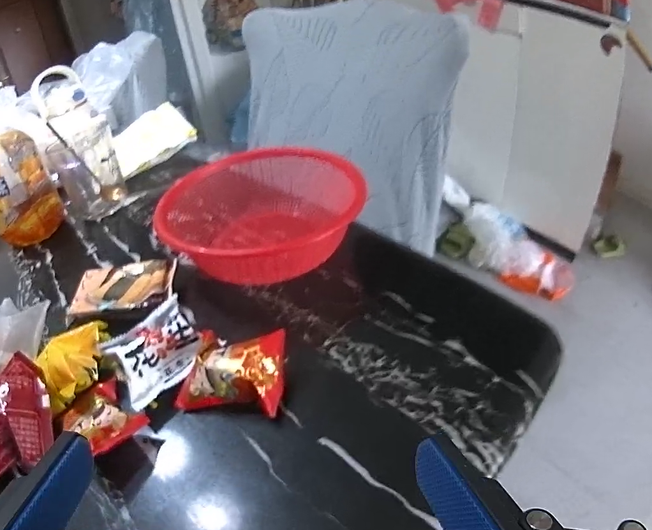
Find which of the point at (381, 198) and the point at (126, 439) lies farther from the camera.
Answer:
The point at (381, 198)
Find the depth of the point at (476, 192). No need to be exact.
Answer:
Roughly 1626 mm
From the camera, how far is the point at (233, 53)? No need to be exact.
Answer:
Roughly 1934 mm
